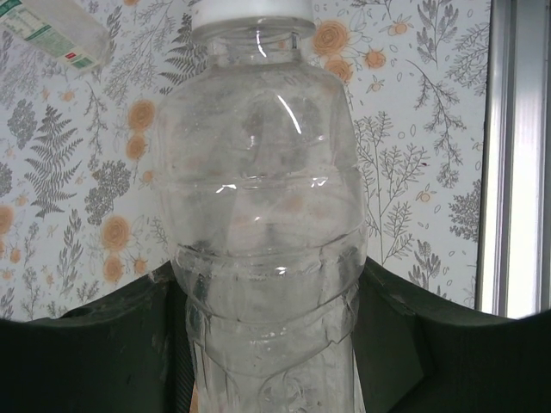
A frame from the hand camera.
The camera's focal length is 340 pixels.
Looking at the image, how far left or right of the fingertips is the bottle at (259, 216), in centimeters? 0.4 to the left
how far left-right is the aluminium frame rail at (508, 155) relative to the hand
Give it in centimeters. 20.1 to the right
Robot, how far forward along the gripper's pointing direction is the aluminium frame rail at (508, 155) from your fingertips, in centimeters? Number only. 14.1
